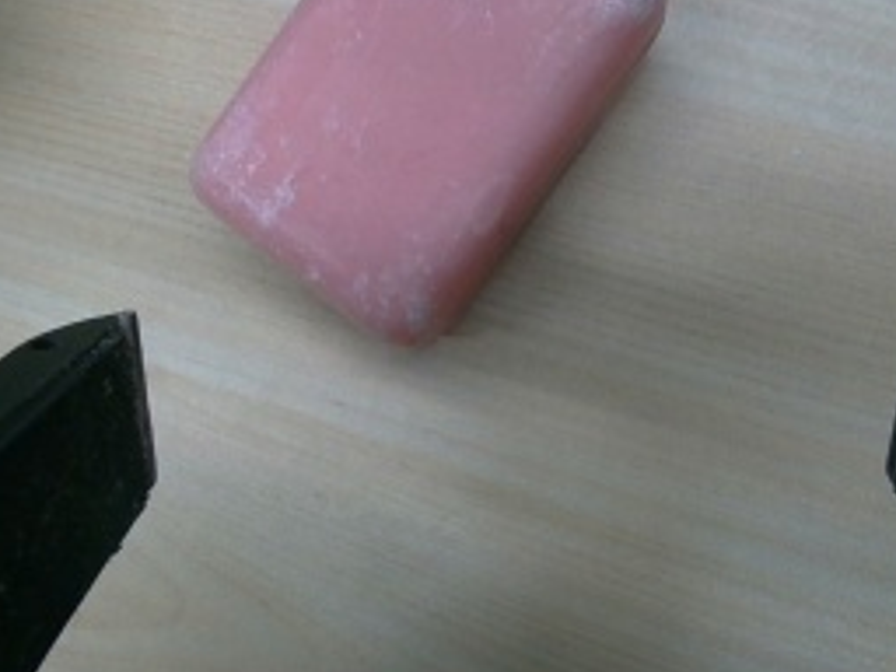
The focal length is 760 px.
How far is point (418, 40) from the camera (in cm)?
12.5
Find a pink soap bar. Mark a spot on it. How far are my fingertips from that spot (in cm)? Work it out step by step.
Where the fingertips would meet: at (510, 334), depth ≈ 11.2 cm
Pink soap bar: at (407, 124), depth ≈ 12.5 cm
Forward = object depth - fingertip depth = 12.5 - 11.2 = 1.3 cm
Right of the fingertips ≈ -1.6 cm
Down from the fingertips ≈ -3.4 cm
Distance = sqrt(forward^2 + right^2 + down^2) = sqrt(1.3^2 + (-1.6)^2 + (-3.4)^2) = 4.0 cm
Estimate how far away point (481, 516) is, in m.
0.152
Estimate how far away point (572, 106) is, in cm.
12.3
